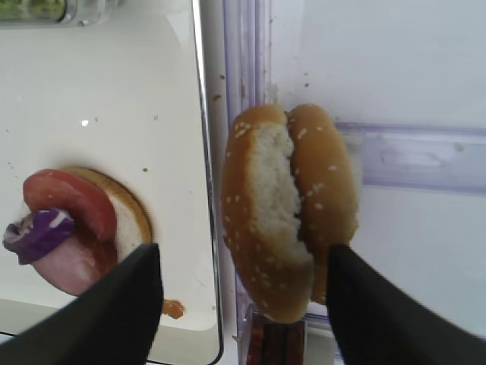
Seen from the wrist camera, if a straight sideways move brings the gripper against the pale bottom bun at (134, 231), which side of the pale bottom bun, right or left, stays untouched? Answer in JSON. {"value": "left"}
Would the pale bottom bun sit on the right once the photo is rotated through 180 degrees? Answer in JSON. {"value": "yes"}
